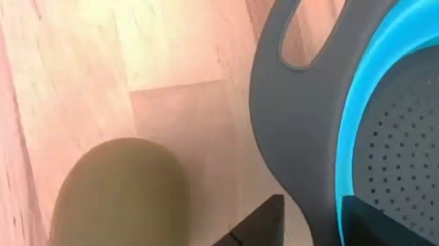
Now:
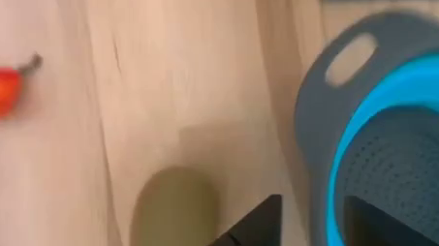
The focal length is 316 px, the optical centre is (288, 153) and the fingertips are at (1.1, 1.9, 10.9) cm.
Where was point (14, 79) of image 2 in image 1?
out of view
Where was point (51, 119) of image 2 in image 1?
out of view
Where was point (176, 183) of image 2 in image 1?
[126, 159]
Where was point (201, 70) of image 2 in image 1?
[157, 8]
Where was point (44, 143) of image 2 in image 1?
out of view
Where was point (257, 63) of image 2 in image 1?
out of view
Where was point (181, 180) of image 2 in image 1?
[133, 155]
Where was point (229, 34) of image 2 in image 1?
out of view
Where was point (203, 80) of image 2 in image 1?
[161, 23]
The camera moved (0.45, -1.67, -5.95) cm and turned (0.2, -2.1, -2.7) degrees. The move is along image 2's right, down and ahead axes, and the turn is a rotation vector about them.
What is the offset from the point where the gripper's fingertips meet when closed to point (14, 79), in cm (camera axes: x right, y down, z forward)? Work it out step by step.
In image 1: out of view, so can't triangulate
Estimated depth ~ 18.5 cm
Right of the camera ~ -16.3 cm
Down from the camera ~ -4.4 cm
Offset = (right, down, depth) - fingertips = (-16.3, -4.4, 18.5) - (1.1, 1.9, 10.9) = (-17.4, -6.3, 7.6) cm
Between the fingers? no
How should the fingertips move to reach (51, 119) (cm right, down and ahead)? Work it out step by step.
In image 1: out of view, so can't triangulate
Estimated depth ~ 19.7 cm
Right of the camera ~ -15.0 cm
Down from the camera ~ -2.1 cm
Offset = (right, down, depth) - fingertips = (-15.0, -2.1, 19.7) - (1.1, 1.9, 10.9) = (-16.1, -4.0, 8.8) cm
Between the fingers? no
